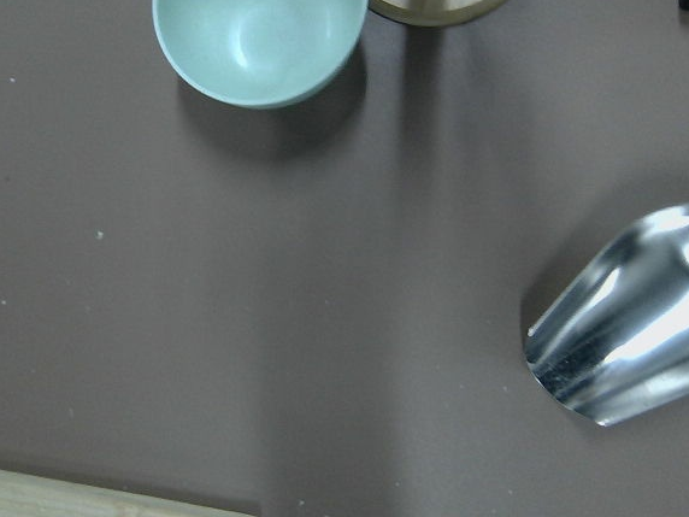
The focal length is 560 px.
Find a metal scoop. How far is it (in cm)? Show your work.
Pixel: (620, 347)
Edges: (617, 238), (617, 422)
Apparent span = 422 - 238 = 184 px
True span: about 10.9 cm
Depth = focal length * true span / apparent span = 560 * 10.9 / 184 = 33.2 cm
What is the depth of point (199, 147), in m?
0.40
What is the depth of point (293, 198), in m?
0.39
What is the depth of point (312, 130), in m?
0.39
